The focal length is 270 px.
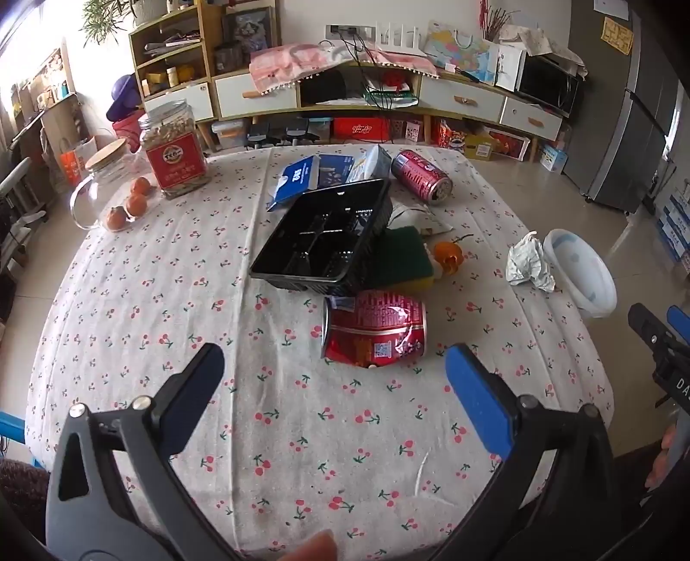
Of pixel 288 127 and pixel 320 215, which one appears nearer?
pixel 320 215

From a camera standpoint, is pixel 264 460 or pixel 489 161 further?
pixel 489 161

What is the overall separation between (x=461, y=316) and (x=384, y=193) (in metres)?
0.14

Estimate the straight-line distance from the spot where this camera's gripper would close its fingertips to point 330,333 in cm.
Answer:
5.7

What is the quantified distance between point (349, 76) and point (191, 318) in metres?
1.29

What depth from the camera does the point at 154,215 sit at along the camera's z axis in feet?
1.12

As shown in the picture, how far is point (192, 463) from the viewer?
0.15 meters

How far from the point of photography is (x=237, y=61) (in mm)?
905

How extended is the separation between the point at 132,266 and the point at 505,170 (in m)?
1.50

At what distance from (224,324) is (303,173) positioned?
206mm

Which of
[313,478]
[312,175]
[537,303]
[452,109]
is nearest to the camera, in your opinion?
[313,478]

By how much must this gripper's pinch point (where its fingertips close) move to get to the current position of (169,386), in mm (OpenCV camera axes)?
(-54, 3, -61)

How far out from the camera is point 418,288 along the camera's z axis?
8.93 inches

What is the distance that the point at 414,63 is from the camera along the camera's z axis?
863 millimetres

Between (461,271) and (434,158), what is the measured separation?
26.9 cm

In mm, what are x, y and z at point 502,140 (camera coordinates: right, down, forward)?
(948, -736, 1137)

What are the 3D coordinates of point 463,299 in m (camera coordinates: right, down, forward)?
(0.134, 0.029, 0.251)

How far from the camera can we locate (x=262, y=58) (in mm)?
856

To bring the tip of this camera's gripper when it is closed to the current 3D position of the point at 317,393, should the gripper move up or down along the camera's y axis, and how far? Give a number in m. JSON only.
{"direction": "down", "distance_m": 0.063}

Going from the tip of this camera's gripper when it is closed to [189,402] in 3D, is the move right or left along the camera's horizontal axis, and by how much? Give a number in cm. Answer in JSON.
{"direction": "left", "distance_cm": 4.8}

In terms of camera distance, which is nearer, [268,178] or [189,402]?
[189,402]

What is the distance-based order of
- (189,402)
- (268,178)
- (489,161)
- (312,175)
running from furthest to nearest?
(489,161) > (268,178) > (312,175) > (189,402)

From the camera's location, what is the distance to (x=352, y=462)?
160mm

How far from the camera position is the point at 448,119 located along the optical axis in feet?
3.59

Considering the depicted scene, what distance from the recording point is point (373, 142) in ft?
3.85

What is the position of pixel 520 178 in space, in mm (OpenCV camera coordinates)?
(955, -475, 1055)

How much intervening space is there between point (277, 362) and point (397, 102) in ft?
3.81
